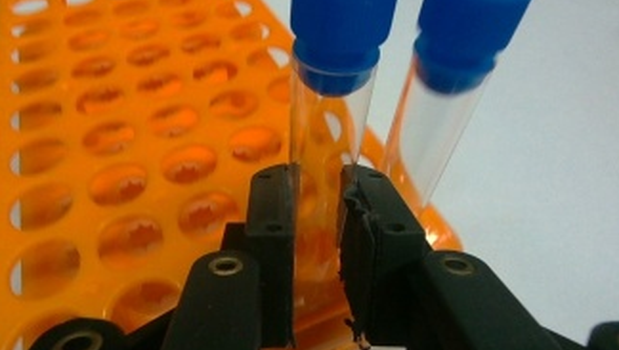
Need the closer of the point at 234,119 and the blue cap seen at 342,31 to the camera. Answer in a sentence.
From the camera's viewpoint, the closer of the point at 234,119 and the blue cap seen at 342,31 is the blue cap seen at 342,31.

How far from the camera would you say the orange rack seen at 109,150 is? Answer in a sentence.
From the viewpoint of this photo, the orange rack seen at 109,150 is 13.5 centimeters away.

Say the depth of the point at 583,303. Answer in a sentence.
Along the camera's viewing axis, the point at 583,303 is 16.1 centimeters out.

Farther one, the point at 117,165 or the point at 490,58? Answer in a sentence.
Ranking the point at 117,165 and the point at 490,58 by depth, the farther comes out as the point at 117,165.

